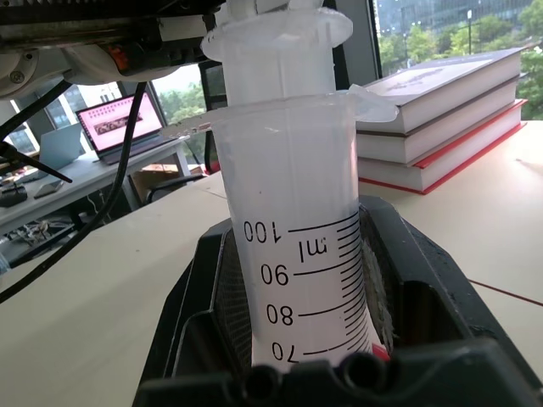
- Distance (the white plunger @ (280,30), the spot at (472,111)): 42.2 cm
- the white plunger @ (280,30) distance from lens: 7.0 cm
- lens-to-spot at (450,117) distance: 38.2 cm
